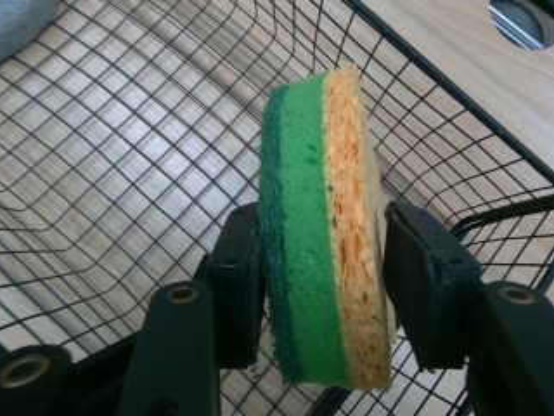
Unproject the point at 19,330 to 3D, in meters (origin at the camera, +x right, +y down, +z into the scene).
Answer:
(-0.111, 0.053, 0.167)

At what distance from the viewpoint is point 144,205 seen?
180mm

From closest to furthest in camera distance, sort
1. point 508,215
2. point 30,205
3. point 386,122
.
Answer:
point 508,215 → point 30,205 → point 386,122

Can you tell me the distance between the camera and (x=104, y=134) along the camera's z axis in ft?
0.609

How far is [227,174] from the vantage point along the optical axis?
186 mm

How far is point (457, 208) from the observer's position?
19.1cm

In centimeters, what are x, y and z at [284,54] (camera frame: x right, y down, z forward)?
(0.4, -8.2, 20.1)

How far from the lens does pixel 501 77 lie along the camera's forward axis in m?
0.210

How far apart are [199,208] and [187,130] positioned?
4.0 centimetres

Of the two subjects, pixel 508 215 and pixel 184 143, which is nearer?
pixel 508 215

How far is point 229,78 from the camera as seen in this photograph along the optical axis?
0.196 metres

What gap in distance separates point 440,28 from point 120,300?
0.224 m

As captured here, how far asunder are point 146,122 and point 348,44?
11.5 centimetres

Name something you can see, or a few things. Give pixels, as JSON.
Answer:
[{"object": "sponge", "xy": [319, 226]}]

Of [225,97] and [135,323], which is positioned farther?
[225,97]

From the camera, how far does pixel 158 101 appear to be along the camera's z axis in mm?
190

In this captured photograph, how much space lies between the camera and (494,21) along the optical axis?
21.8cm

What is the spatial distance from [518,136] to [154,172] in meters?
0.196
